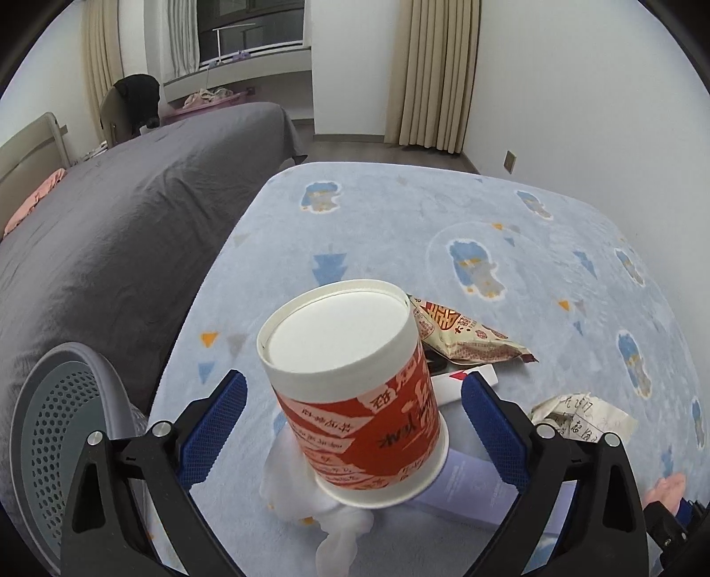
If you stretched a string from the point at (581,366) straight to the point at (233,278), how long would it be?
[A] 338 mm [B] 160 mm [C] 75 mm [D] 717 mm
A
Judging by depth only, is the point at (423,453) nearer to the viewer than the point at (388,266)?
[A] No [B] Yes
B
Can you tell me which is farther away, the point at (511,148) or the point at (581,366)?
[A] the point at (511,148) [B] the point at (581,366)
A
